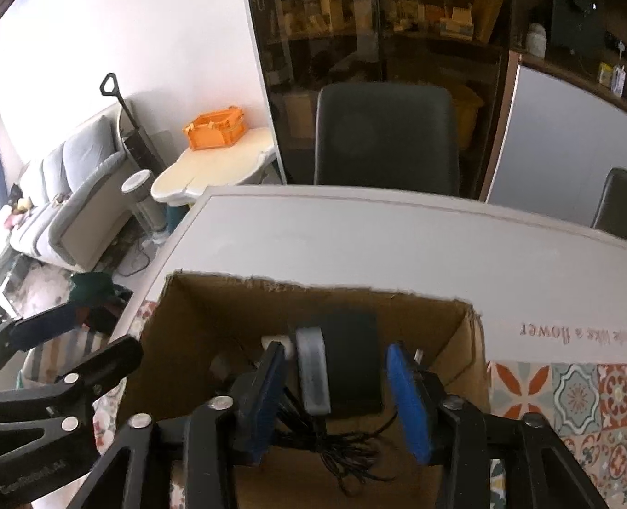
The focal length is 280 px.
(1) the point at column 299, row 72 further from lens than the open cardboard box at pixel column 465, row 355
Solution: yes
(2) the point at column 448, row 300 further from lens than the point at column 144, row 233
Solution: no
(3) the point at column 275, row 386 further from lens than the point at column 548, row 114
Solution: no
(4) the point at column 110, row 180 further from lens than the point at column 391, row 208
Solution: yes
(5) Between the point at column 275, row 386 and the open cardboard box at pixel column 465, row 355, what's the distance?
Solution: 13.2 centimetres
